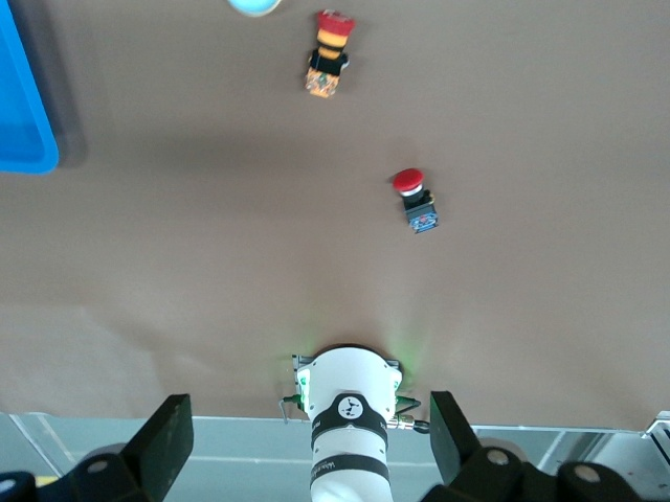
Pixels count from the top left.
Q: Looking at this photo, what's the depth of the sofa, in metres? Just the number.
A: Not in frame.
Q: Point to the tray.
A: (23, 126)
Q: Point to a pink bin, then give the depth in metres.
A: Can't see any pink bin.
